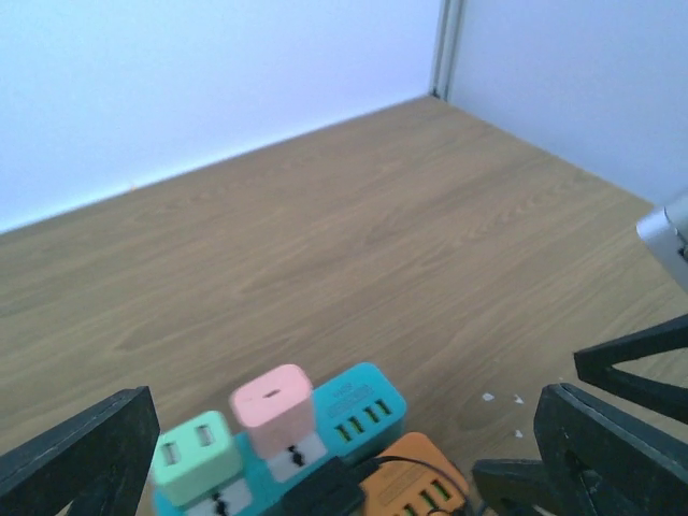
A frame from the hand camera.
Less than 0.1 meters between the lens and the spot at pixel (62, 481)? yes
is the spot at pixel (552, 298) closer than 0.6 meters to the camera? yes
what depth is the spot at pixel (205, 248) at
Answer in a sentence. The estimated depth of the spot at pixel (205, 248) from the camera is 0.433 meters.
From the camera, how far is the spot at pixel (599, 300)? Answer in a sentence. Relative to the camera, the spot at pixel (599, 300) sits at a depth of 0.382 meters.
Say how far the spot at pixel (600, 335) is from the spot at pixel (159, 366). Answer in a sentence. The distance of the spot at pixel (600, 335) from the spot at pixel (159, 366) is about 0.365 meters.
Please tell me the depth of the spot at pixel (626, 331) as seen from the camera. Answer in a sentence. The camera sees the spot at pixel (626, 331) at a depth of 0.356 meters.
